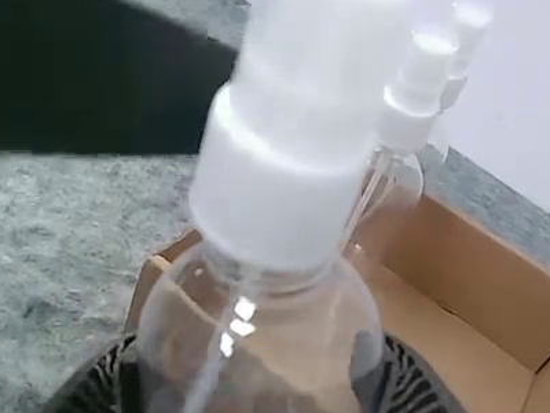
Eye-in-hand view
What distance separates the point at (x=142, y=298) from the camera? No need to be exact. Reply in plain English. Maybe 22 cm.
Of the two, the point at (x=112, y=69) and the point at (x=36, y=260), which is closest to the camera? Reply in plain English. That would be the point at (x=112, y=69).
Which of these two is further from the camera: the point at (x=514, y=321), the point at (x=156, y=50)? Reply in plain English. The point at (x=514, y=321), by depth.
